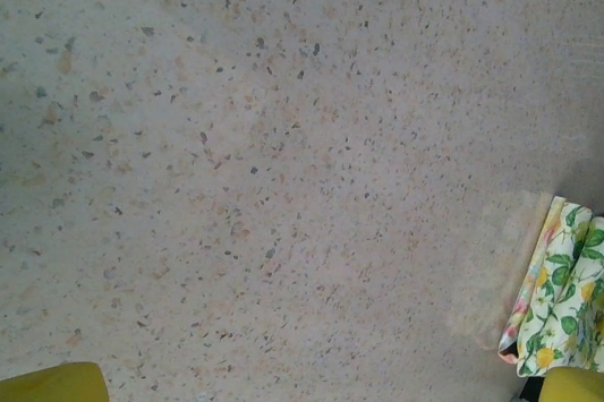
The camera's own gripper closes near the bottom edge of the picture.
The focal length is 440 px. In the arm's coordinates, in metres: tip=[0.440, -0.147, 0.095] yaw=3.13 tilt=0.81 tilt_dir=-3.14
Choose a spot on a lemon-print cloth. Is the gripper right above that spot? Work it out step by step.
Lemon-print cloth: at (590, 278)
Spot straight below the gripper: (140, 255)
Offset right in the picture ≈ 0.400 m
Offset up in the picture ≈ -0.166 m
Picture right, in the arm's axes = (cos(yaw), sin(yaw)) = (cos(3.13), sin(3.13)) = (-1.000, 0.012)
Picture up, in the arm's axes = (-sin(yaw), cos(yaw)) = (-0.012, -1.000)
Move = offset right × picture right + offset up × picture up = 0.400 × (-1.000, 0.012) + (-0.166) × (-0.012, -1.000) = (-0.398, 0.171) m
Target = tip + move = (0.440, -0.147) + (-0.398, 0.171) = (0.042, 0.024) m
Length of the move = √((-0.398)² + 0.171²) = 0.433 m
Lined up (within 0.02 m)? 0.433 ≥ 0.02, so no
